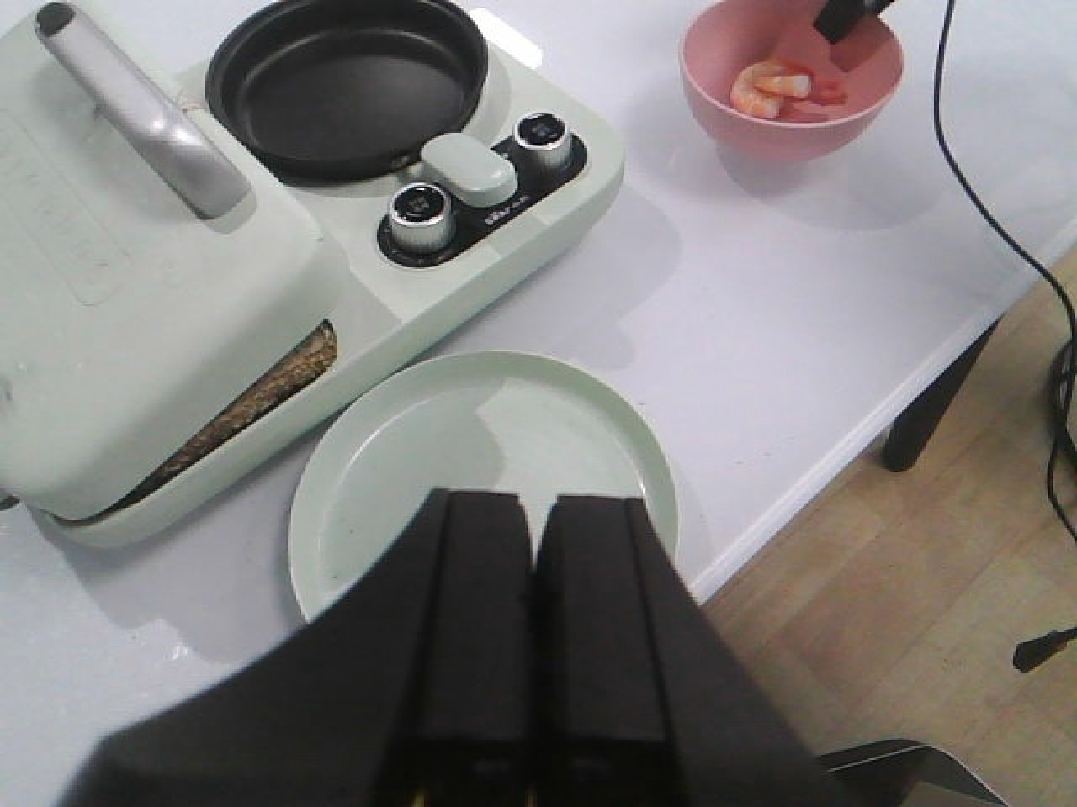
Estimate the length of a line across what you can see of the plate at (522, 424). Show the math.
Real span ≈ 17.7 cm
Edge pixels: (295, 502), (655, 439)
Apparent span = √((655 − 295)² + (502 − 439)²) = 365 px
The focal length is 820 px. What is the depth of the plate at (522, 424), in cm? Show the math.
Distance from the camera = focal length × real span / apparent span = 820 × 17.7 / 365 = 39.8 cm
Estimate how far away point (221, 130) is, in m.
0.372
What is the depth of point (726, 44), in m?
0.548
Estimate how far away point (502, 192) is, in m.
0.398
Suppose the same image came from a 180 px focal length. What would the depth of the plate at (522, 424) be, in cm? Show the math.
Distance from the camera = focal length × real span / apparent span = 180 × 17.7 / 365 = 8.7 cm
